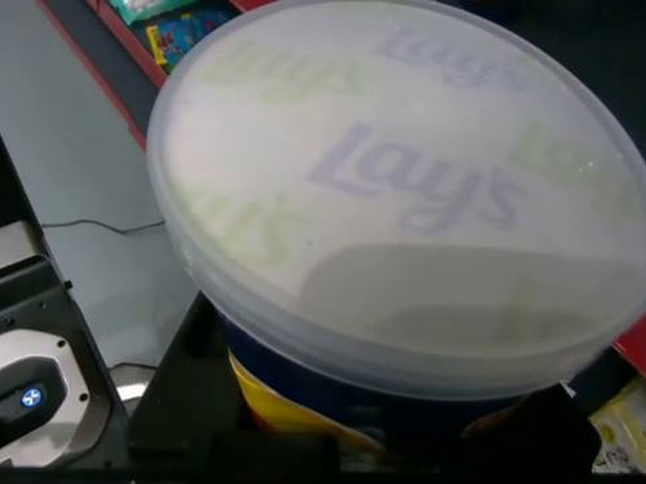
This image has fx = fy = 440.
Check the photo: how much farther is the point at column 43, row 22 than the point at column 116, row 133, in m? Answer in a sentence. The extra depth of the point at column 43, row 22 over the point at column 116, row 133 is 0.23 m.
How far are the point at column 50, row 128 and the point at column 65, row 36 from each other, in m? Answer in a sentence. The point at column 50, row 128 and the point at column 65, row 36 sit about 0.44 m from each other.
Is the point at column 128, row 338 more in the foreground than the point at column 50, row 128? True or false? True
How far away does the point at column 62, row 30 sit from the point where this was shot, in m? Answer in a sentence. The point at column 62, row 30 appears at a camera distance of 1.70 m.
Work out how far the point at column 65, row 36 is from the camera's viewpoint. I need it in m. Answer in a sentence. The distance from the camera to the point at column 65, row 36 is 1.70 m.
Compute the depth of the point at column 100, row 124 in camera coordinates. I need it in m. Answer in a sentence. In this image, the depth of the point at column 100, row 124 is roughly 1.54 m.
Tell me the distance between the point at column 128, row 338 and the point at column 62, row 30. I need it in m. Answer in a sentence. The distance of the point at column 128, row 338 from the point at column 62, row 30 is about 1.30 m.
